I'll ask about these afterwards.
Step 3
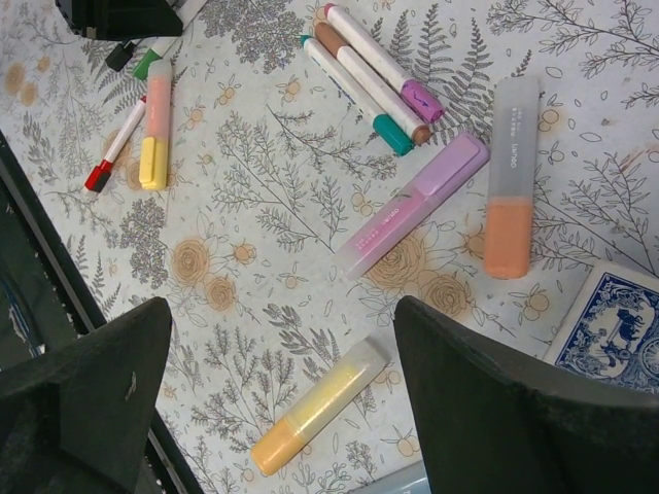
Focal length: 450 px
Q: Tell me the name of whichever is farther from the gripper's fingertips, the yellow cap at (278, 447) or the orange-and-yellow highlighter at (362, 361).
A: yellow cap
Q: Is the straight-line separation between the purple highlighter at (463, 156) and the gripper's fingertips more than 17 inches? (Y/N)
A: N
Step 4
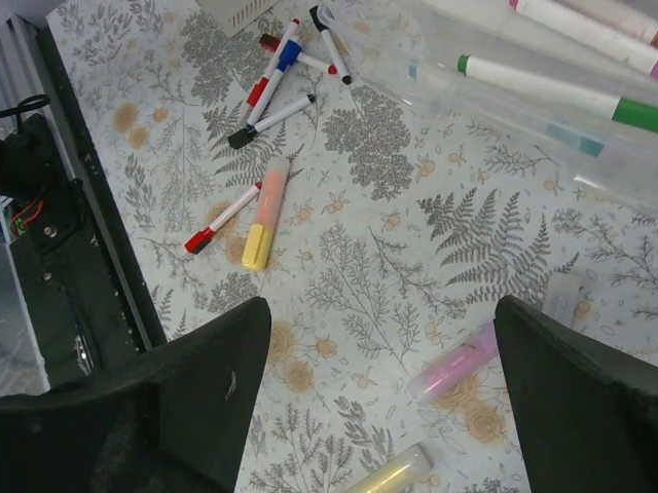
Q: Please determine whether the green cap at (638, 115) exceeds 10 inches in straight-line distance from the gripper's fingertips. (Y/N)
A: N
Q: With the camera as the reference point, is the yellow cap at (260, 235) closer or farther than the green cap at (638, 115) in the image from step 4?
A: farther
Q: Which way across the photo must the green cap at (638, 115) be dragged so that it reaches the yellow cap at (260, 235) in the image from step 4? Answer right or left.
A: left
